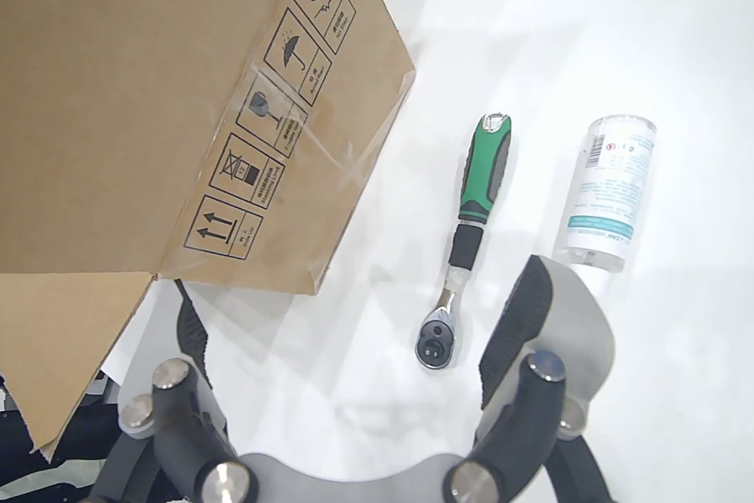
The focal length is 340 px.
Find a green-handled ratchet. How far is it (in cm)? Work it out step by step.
Position in the image: (488, 153)
Edges: (430, 368), (499, 113)
Apparent size = sqrt((499 - 430)**2 + (368 - 113)**2) = 264 px
Real size ~ 20.2 cm
Distance from the camera = focal length * real size / apparent size = 340 * 20.2 / 264 = 26.0 cm
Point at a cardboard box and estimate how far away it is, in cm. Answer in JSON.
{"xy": [230, 155], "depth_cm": 19.0}
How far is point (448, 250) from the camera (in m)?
0.287
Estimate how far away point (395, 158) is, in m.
0.320
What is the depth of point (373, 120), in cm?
29.1
